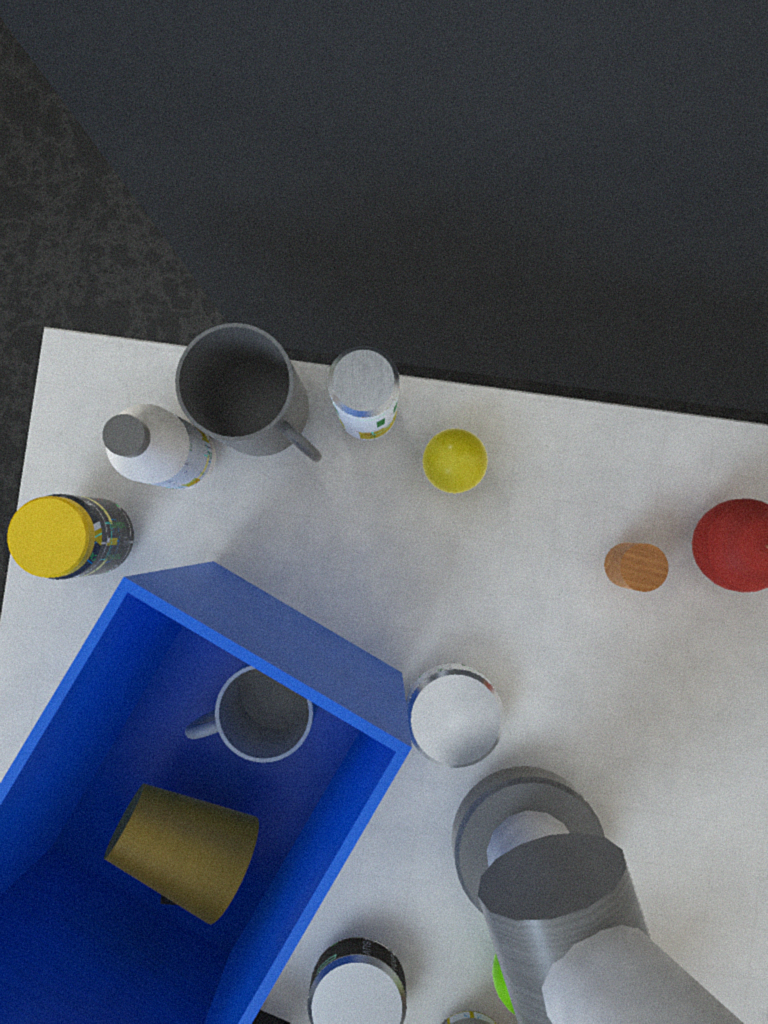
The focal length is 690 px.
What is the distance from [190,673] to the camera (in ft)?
2.065

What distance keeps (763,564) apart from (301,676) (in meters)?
0.388

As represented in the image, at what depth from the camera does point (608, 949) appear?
0.394 m

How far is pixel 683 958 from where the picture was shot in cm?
62.5

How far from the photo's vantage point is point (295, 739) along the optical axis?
568mm

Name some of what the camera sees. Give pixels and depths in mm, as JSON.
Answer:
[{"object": "jar", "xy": [70, 536], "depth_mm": 539}, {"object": "ball", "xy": [455, 460], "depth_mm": 581}]

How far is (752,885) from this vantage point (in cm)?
62.7

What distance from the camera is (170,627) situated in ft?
1.916

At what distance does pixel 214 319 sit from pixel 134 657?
1.080 m

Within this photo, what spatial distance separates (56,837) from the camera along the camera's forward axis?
0.622 meters

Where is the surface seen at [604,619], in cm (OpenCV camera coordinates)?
(20.1, 9.8, 63.4)

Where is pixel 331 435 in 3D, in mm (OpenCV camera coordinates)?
(-48, -70, 638)

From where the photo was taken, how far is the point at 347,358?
506mm

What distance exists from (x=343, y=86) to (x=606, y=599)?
49.2 centimetres

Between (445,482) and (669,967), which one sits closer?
(669,967)

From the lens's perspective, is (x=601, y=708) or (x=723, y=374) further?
(x=723, y=374)

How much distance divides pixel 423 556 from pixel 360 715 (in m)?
0.239

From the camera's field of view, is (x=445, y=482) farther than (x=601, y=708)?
No
